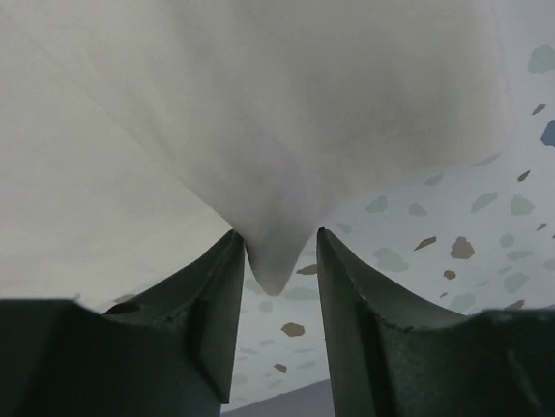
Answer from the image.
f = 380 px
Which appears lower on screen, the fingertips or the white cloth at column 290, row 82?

the fingertips

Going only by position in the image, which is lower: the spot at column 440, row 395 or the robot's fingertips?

the spot at column 440, row 395

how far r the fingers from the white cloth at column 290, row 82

59 millimetres

